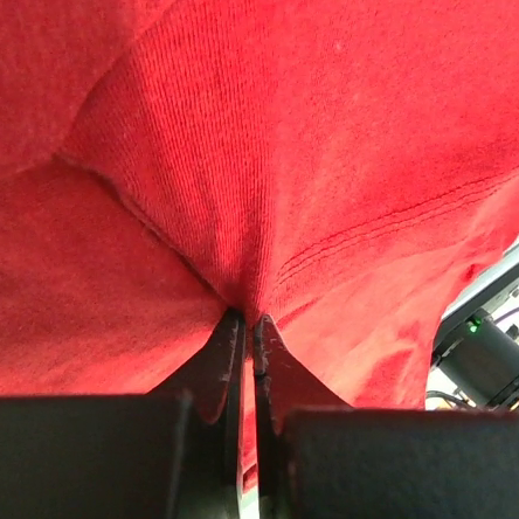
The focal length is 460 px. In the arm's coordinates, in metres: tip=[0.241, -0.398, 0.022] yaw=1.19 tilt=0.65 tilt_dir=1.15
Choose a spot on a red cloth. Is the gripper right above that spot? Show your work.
Red cloth: at (126, 156)
Going straight down, the gripper lands at: (243, 309)
Gap right in the picture ~ -0.025 m
Gap up in the picture ~ 0.075 m
Picture right, in the arm's axes = (cos(yaw), sin(yaw)) = (cos(1.19), sin(1.19)) = (0.372, 0.928)
Picture up, in the arm's axes = (-sin(yaw), cos(yaw)) = (-0.928, 0.372)
Move = gap right * picture right + gap up * picture up = -0.025 * (0.372, 0.928) + 0.075 * (-0.928, 0.372) = (-0.079, 0.005) m
New position = tip + move = (0.241, -0.398) + (-0.079, 0.005) = (0.162, -0.393) m
Length of the move = sqrt((-0.079)**2 + 0.005**2) = 0.079 m
Lined up (within 0.02 m)? 0.079 >= 0.02, so no
